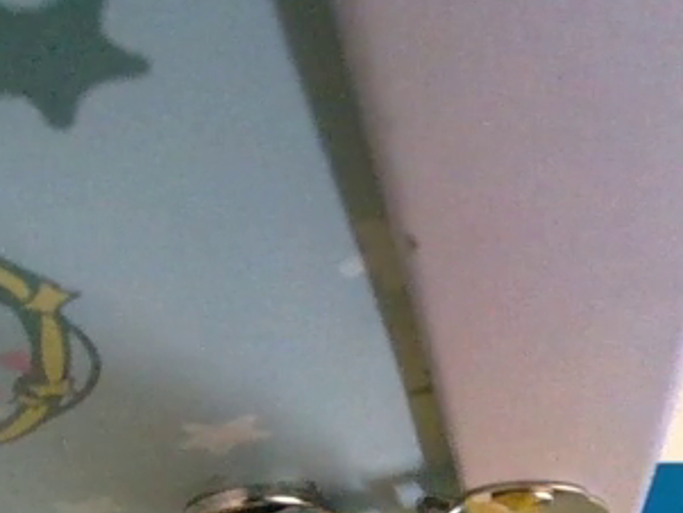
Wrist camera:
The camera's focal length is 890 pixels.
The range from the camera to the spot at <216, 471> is 3 inches.
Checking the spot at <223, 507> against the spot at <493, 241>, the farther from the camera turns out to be the spot at <223, 507>.
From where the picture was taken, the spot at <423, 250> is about 2 inches away.
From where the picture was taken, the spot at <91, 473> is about 3 inches away.
